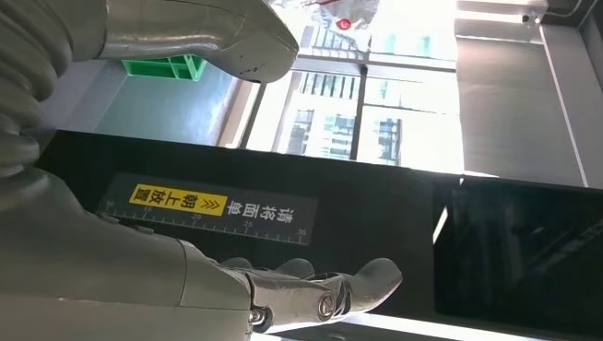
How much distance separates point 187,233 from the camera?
0.31 meters

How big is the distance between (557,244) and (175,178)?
310 millimetres

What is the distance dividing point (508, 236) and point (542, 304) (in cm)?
5.3

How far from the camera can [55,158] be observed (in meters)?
0.36

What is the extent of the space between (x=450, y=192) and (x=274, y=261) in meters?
0.15

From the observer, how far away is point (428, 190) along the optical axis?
329 mm

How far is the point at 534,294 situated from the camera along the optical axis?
28.1 centimetres

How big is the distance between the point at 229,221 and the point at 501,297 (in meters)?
0.21

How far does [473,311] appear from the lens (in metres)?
0.28

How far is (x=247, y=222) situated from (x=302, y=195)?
0.05 meters

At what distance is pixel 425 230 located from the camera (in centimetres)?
31.0

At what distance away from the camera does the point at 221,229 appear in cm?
31.3

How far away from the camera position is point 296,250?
0.992 ft

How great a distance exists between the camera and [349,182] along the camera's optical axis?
33.5 cm

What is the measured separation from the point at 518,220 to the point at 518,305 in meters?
0.07

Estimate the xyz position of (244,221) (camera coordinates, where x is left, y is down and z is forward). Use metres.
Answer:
(0.045, 0.041, 0.316)

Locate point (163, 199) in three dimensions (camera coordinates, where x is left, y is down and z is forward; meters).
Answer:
(0.115, 0.024, 0.330)

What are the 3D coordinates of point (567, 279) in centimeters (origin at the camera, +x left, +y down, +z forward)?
(-19.3, 7.9, 28.6)
